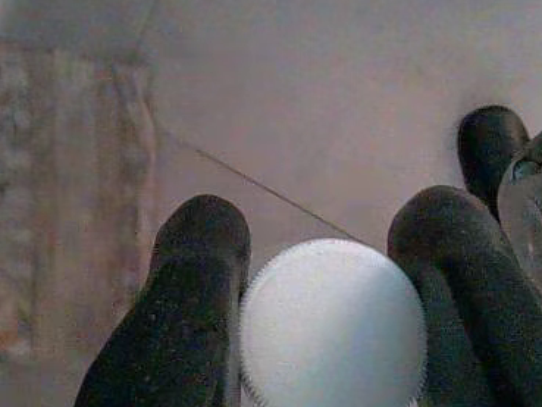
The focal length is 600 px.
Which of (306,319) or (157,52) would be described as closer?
(306,319)

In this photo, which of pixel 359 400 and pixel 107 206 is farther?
pixel 107 206

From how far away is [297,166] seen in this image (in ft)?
2.10

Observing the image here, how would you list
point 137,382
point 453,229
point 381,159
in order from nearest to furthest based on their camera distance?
point 137,382 → point 453,229 → point 381,159

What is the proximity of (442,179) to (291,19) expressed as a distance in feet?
0.73

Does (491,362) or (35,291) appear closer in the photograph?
(491,362)

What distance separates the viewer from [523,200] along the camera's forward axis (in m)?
0.29

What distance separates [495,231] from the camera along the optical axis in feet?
0.29

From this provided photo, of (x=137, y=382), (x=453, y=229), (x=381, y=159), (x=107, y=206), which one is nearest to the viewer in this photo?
(x=137, y=382)

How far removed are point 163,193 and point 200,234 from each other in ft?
2.01

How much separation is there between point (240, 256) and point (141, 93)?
1.952 feet

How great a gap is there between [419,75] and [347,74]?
71mm

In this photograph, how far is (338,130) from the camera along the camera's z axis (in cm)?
61.7

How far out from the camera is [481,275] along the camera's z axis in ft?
0.24

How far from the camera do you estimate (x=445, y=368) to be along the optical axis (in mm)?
74

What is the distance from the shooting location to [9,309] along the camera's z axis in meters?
0.78

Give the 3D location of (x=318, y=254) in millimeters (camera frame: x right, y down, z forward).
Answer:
(7, 7, 83)

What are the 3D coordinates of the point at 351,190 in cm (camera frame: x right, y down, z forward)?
(8.6, -1.4, 62.9)

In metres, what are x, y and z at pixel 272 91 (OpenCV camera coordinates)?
(0.003, -0.117, 0.626)

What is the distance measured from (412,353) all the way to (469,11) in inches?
21.45

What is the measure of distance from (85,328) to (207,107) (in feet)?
1.06

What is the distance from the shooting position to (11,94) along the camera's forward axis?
69.4 centimetres

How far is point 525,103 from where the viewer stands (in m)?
0.56
